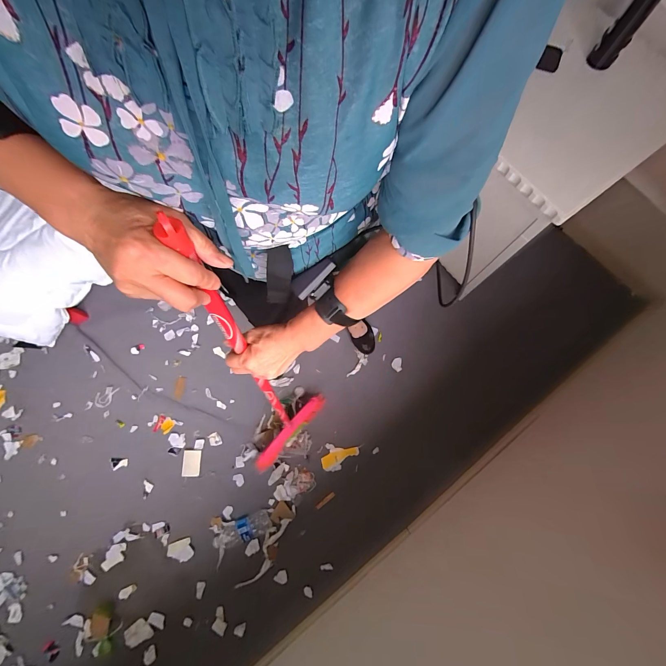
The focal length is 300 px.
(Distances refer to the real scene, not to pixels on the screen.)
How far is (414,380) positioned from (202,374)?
90.8cm

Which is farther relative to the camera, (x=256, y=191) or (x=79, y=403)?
(x=79, y=403)

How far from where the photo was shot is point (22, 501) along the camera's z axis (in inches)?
45.56

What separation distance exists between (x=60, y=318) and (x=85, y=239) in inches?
44.78

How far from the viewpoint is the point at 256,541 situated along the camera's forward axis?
112.3 cm

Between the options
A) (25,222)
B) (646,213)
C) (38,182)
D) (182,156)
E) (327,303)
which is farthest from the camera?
(646,213)

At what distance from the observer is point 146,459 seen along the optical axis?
1.198 m

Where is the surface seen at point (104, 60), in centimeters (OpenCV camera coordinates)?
(-11.8, -14.1, 15.6)

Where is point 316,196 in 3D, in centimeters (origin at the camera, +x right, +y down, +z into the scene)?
(-1.2, -9.8, 21.7)

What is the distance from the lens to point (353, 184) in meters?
0.215

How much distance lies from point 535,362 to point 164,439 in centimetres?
162.3

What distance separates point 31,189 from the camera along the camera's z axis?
25.0 cm

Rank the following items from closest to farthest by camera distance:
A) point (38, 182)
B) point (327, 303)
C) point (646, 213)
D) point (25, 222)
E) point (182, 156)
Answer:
1. point (182, 156)
2. point (38, 182)
3. point (327, 303)
4. point (25, 222)
5. point (646, 213)

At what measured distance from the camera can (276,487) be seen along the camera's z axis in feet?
3.826

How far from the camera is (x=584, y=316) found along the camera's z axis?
1305mm

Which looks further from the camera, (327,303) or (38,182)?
(327,303)

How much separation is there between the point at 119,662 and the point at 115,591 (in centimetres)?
21.4

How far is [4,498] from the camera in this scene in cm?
114.5

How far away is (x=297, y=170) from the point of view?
0.193 meters

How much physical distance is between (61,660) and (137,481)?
0.580 metres

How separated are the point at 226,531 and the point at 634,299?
1826 millimetres

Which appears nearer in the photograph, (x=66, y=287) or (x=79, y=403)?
(x=66, y=287)

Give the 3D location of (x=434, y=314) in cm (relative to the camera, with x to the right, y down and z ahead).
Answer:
(47.2, -8.7, 140.5)
